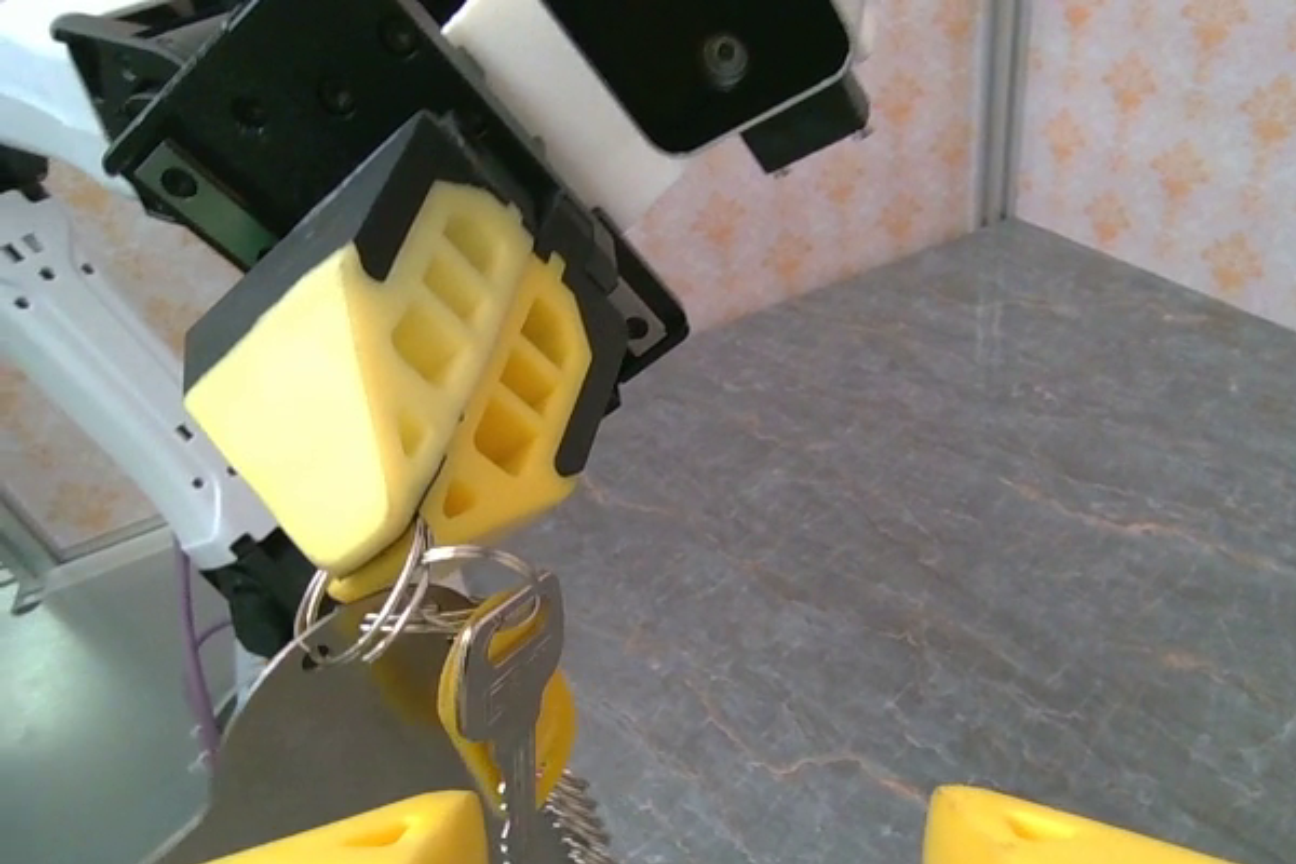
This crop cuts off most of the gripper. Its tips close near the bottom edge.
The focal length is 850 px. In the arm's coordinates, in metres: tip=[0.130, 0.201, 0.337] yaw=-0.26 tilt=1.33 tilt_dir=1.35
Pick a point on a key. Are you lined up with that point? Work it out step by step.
Key: pixel (506, 679)
Going straight down, the gripper lands: below the picture
Gap right in the picture ≈ -0.029 m
Gap up in the picture ≈ 0.026 m
Picture right, in the arm's axes = (cos(yaw), sin(yaw)) = (cos(-0.26), sin(-0.26)) = (0.966, -0.257)
Picture up, in the arm's axes = (-sin(yaw), cos(yaw)) = (0.257, 0.966)
Move = gap right × picture right + gap up × picture up = -0.029 × (0.966, -0.257) + 0.026 × (0.257, 0.966) = (-0.021, 0.033) m
New position = tip + move = (0.130, 0.201) + (-0.021, 0.033) = (0.109, 0.234) m
Distance to move = √((-0.021)² + 0.033²) = 0.039 m
Lined up (within 0.02 m)? 0.039 ≥ 0.02, so no
